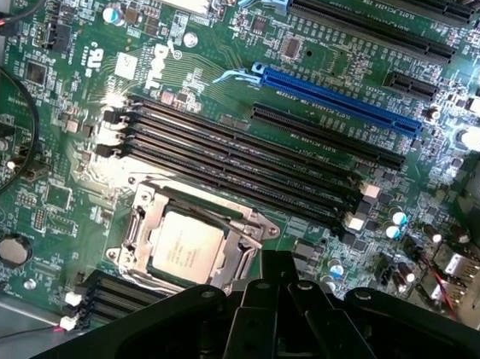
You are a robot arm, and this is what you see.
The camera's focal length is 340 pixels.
**Question:** Let me know the depth of the green motherboard. No need to be exact.
**Answer:** 20 cm

**Question:** Tell me how wide the cpu is. No need to be exact.
**Answer:** 4 cm

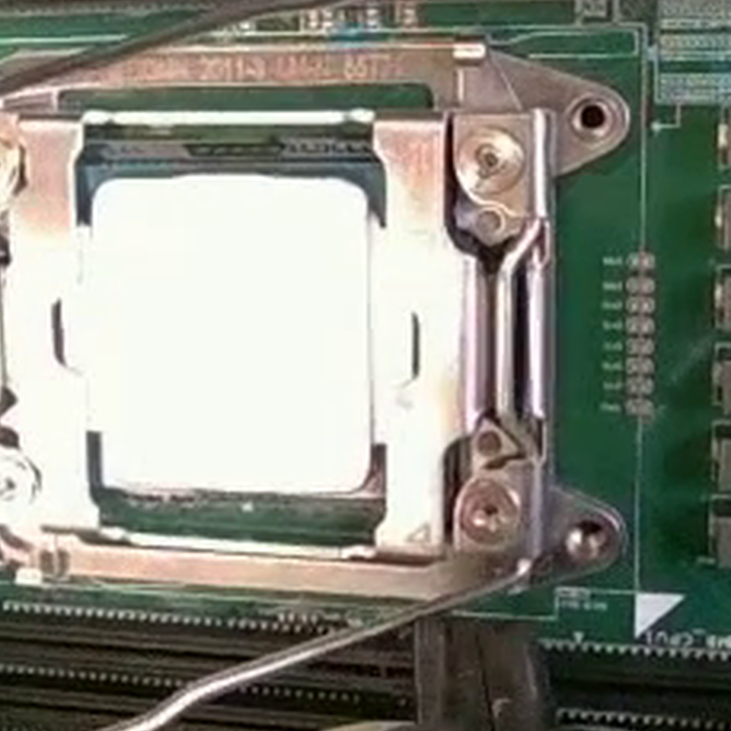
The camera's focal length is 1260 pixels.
**Question:** Let me know the depth of the levers. No need to be exact.
**Answer:** 18 cm

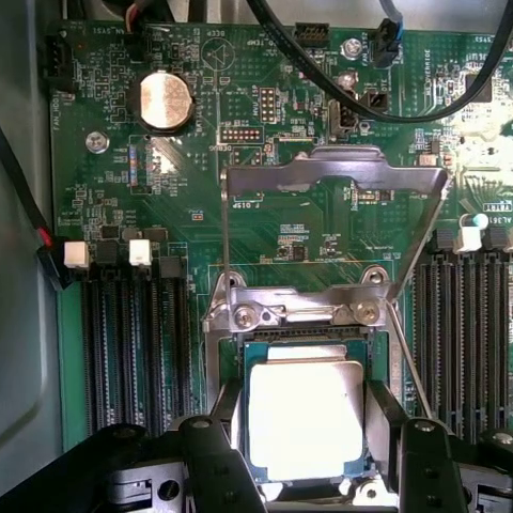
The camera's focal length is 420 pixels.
**Question:** Let me know the depth of the load plate. No need to be exact.
**Answer:** 11 cm

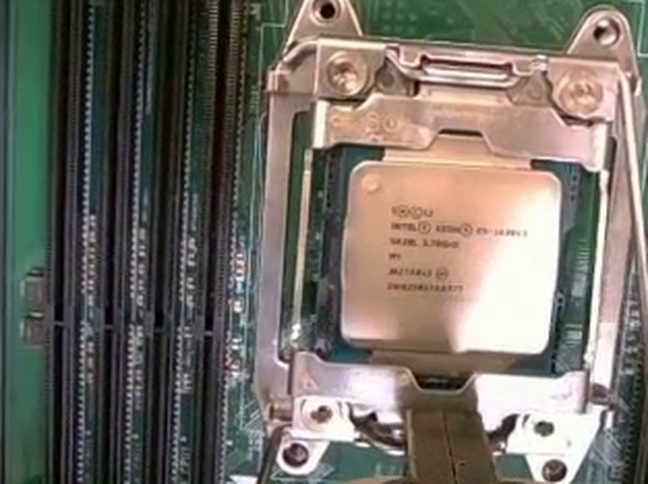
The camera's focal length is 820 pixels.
**Question:** Let me know the depth of the cpu. No need to be exact.
**Answer:** 16 cm

